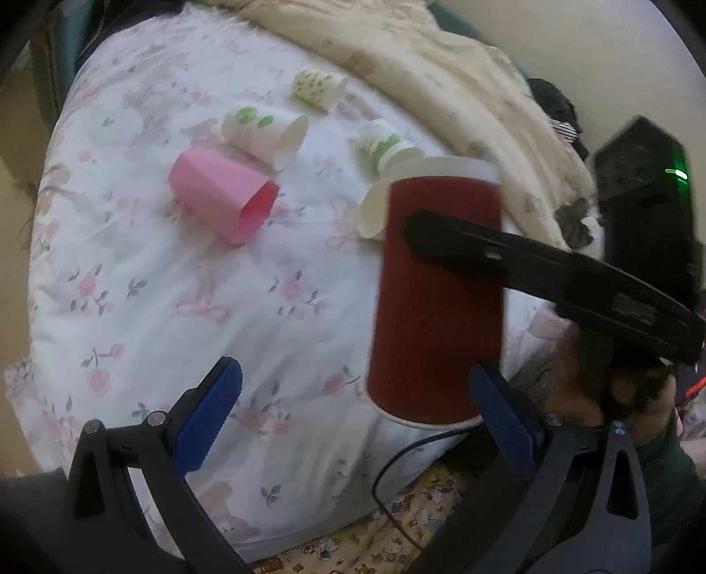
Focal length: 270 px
(1) How distant is the spot at (316, 191) from the spot at (318, 72) (cm)? Answer in JSON.
Solution: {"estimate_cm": 20.7}
(2) How distant is the spot at (218, 113) from the spot at (228, 269) (cm)? Answer in JSON.
Solution: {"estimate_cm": 22.3}
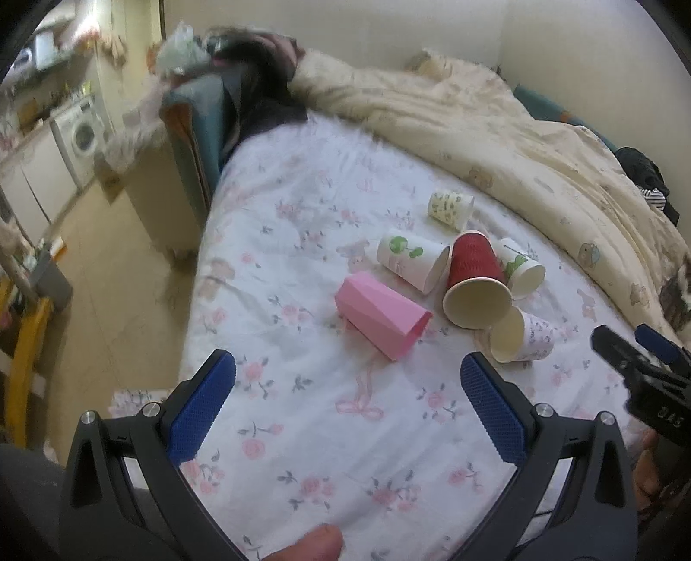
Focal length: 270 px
(3) How distant is the spot at (321, 51) from the spot at (530, 194) (cm)? Answer in JSON.
Solution: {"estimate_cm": 133.6}
(4) How distant is the spot at (502, 300) from the spot at (271, 162) (cm)? Answer in JSON.
Solution: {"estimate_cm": 48.6}
